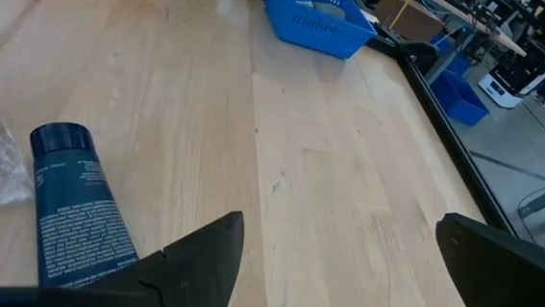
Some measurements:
Picture a shutter sliding up over the image from the bottom. Which gets covered first: the dark blue tube or the dark blue cap @ (x=56, y=136)?
Answer:
The dark blue tube
Seen from the wrist camera, if the dark blue cap @ (x=56, y=136) were carried over to a box held by the gripper, which way would the dark blue cap @ (x=56, y=136) move, right or left?
Answer:
Right
